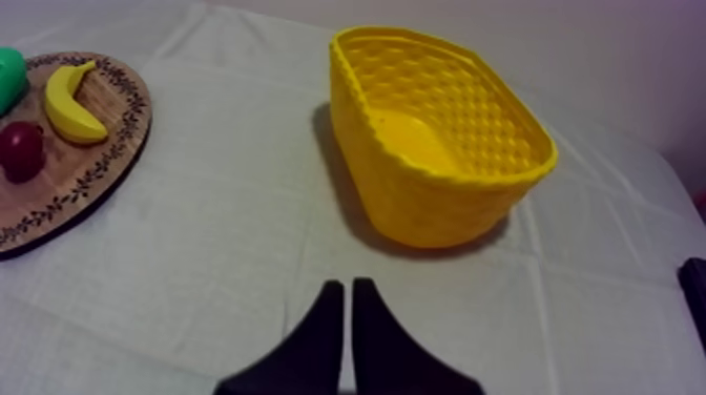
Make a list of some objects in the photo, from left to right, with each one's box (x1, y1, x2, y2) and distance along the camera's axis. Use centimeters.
round wooden tray: [0, 53, 151, 259], 28.7 cm
dark red toy fruit: [0, 122, 45, 183], 26.4 cm
yellow toy banana: [45, 61, 108, 145], 30.3 cm
yellow plastic basket: [330, 27, 557, 248], 45.1 cm

